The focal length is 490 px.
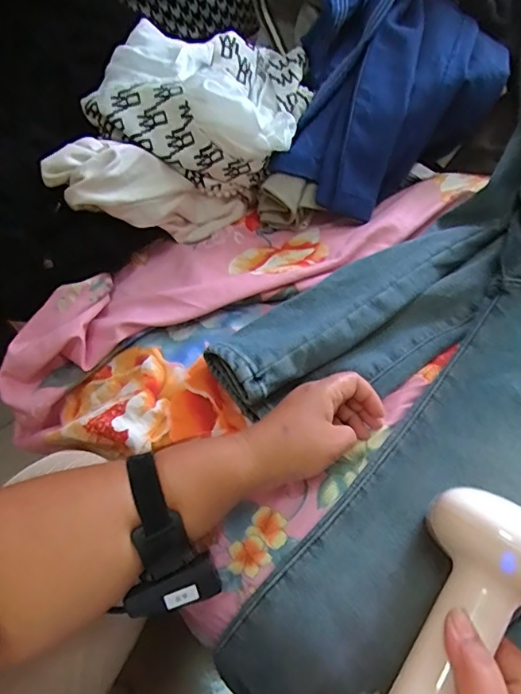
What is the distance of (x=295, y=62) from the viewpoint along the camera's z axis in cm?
60.8

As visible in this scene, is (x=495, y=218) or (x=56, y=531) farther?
(x=495, y=218)

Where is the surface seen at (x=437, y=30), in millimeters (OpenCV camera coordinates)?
(211, -377, 589)

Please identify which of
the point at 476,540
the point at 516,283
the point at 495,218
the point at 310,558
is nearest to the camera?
the point at 476,540

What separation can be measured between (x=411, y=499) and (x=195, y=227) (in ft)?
1.254

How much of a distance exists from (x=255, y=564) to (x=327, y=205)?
1.260 ft

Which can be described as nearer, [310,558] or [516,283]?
[310,558]

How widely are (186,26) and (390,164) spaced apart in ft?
1.436

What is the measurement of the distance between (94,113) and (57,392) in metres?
0.306

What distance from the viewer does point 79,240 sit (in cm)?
58.7

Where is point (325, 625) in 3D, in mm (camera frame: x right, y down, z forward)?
(50, 213, 378)

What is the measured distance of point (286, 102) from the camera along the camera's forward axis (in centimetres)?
58.6

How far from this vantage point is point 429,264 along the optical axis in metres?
0.518

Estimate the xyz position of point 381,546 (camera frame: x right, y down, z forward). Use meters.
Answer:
(0.099, 0.163, 0.403)

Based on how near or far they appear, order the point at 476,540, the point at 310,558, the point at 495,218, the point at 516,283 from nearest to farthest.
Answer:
the point at 476,540 < the point at 310,558 < the point at 516,283 < the point at 495,218

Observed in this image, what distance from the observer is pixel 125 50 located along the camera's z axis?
1.902 feet

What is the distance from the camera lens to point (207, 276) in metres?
0.547

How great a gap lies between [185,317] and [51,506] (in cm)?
23.3

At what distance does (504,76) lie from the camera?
586mm

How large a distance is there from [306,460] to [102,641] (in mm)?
231

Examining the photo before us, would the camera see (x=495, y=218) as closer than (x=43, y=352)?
No

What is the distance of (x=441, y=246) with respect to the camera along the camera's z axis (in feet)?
1.741

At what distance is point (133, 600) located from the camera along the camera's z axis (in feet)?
1.197
